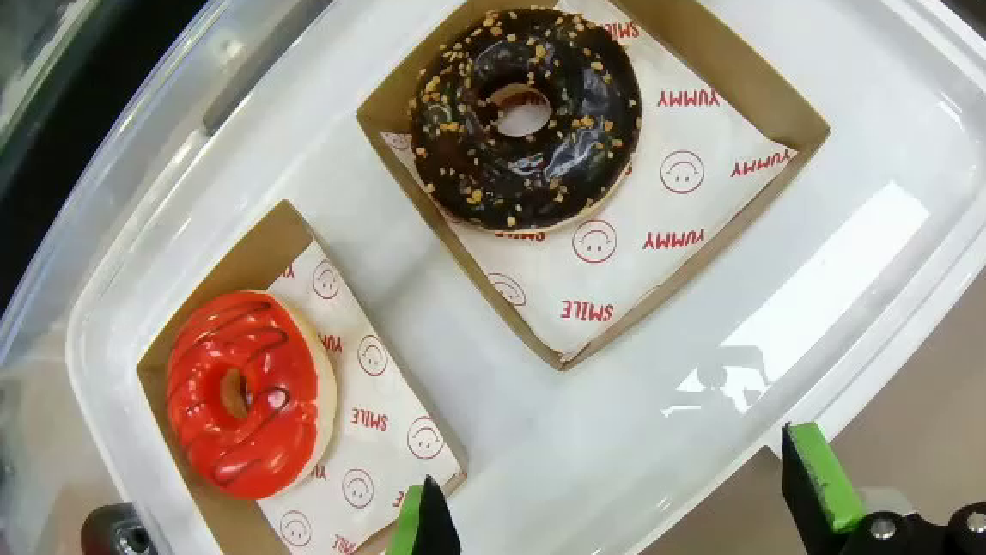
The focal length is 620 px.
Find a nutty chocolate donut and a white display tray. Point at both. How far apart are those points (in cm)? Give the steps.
Nutty chocolate donut: at (493, 179), depth ~ 23.3 cm
White display tray: at (593, 454), depth ~ 23.5 cm
Gap across the image ~ 11.3 cm
Depth gap = 23.5 - 23.3 = 0.2 cm
Distance = sqrt(gap across the image**2 + depth gap**2) = sqrt(11.3**2 + 0.2**2) = 11.3 cm
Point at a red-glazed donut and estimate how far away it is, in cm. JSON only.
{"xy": [249, 334], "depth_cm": 24.5}
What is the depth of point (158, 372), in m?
0.270
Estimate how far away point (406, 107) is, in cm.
25.5
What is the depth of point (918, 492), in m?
0.211
